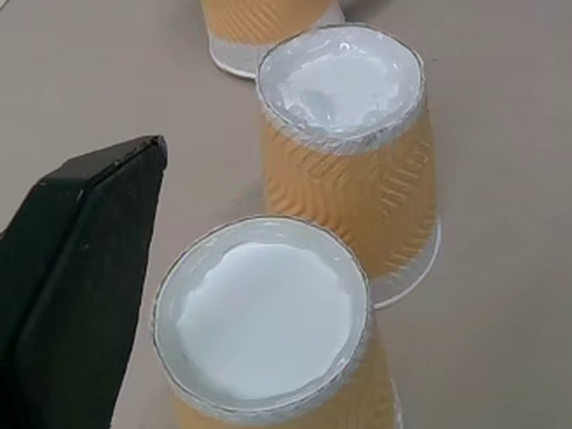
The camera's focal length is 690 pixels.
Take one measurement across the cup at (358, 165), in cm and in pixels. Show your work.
Actual span ≈ 5.6 cm
Edge pixels: (263, 173), (433, 160)
Span in the image = √((433 − 263)² + (173 − 160)²) = 170 px
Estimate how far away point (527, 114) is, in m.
0.308
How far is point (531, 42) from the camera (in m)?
0.340
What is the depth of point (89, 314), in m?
0.073
